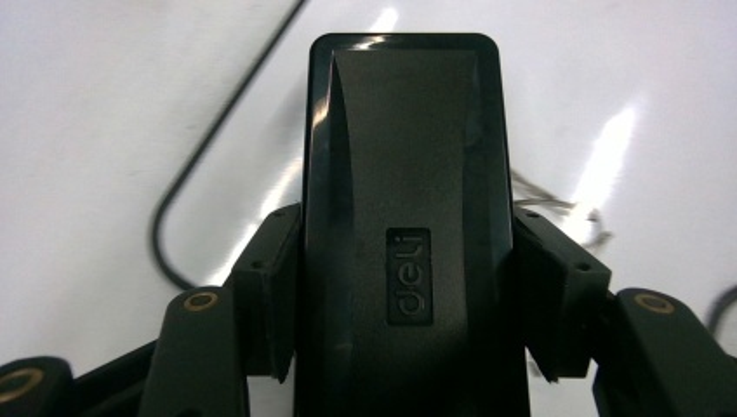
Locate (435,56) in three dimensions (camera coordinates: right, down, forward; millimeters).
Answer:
(15, -35, 86)

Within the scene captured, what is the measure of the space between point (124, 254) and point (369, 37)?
0.100 metres

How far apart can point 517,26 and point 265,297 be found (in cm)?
12.4

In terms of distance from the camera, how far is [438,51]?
86 millimetres

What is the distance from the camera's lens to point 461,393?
0.225 feet

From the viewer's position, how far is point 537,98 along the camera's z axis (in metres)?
0.124

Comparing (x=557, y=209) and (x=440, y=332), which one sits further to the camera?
(x=557, y=209)

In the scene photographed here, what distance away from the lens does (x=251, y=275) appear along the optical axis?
64 millimetres

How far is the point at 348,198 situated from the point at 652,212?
0.099 metres

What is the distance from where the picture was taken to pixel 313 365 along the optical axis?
0.231ft

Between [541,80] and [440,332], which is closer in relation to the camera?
[440,332]

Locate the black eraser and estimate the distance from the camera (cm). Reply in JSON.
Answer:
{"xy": [404, 216], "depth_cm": 7.7}

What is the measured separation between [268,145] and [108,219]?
0.058 m

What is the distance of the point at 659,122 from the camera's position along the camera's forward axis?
0.122 meters

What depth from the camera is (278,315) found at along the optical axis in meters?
0.068

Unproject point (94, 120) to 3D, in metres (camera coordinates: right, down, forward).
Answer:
(-0.095, -0.031, 0.130)

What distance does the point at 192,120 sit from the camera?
0.424 ft

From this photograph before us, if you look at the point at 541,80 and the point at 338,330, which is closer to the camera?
the point at 338,330
